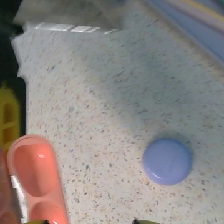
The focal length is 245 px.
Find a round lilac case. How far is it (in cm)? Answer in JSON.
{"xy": [167, 161], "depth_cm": 24.5}
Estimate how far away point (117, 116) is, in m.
0.28
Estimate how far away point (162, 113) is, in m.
0.28
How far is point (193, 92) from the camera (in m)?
0.28
